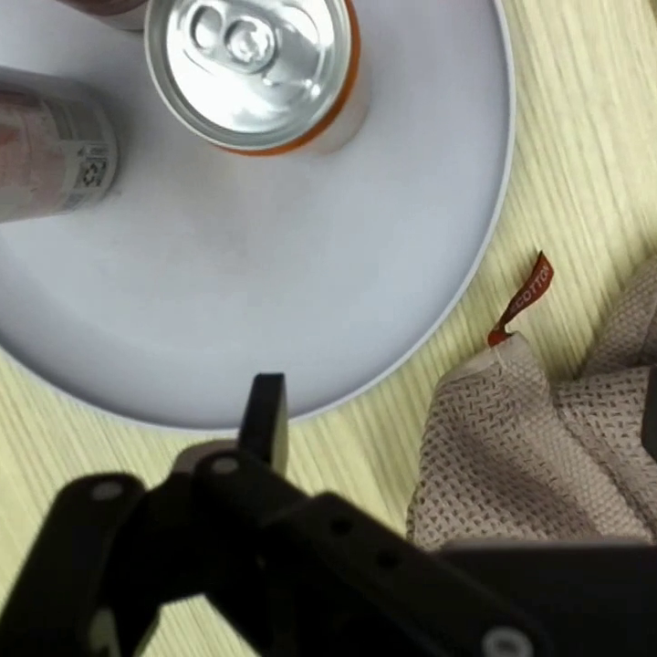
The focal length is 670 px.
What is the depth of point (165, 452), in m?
0.325
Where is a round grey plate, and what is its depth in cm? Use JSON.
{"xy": [247, 265], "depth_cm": 29.3}
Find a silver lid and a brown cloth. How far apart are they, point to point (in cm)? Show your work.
Silver lid: at (247, 56), depth ≈ 17.4 cm
Brown cloth: at (539, 473), depth ≈ 27.0 cm
Gap in the image plane ≈ 16.8 cm
Depth gap = 27.0 - 17.4 = 9.6 cm
Distance = √(gap in the image plane² + depth gap²) = √(16.8² + 9.6²) = 19.3 cm
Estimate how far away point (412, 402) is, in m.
0.304
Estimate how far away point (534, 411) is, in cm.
26.1
